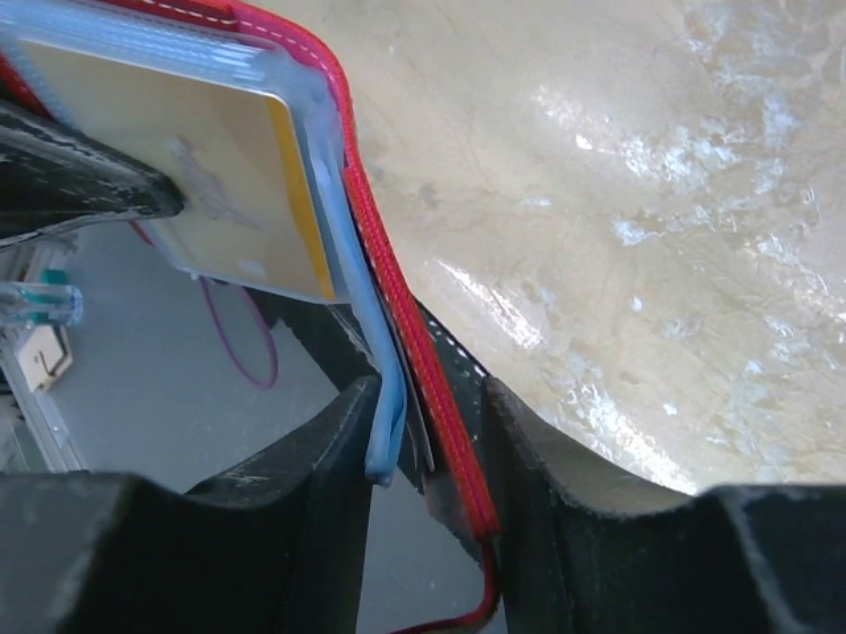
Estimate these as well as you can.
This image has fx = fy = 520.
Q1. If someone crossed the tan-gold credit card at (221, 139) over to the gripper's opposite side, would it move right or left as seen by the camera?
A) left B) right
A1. B

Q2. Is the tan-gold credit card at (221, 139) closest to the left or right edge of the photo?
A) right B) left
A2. B

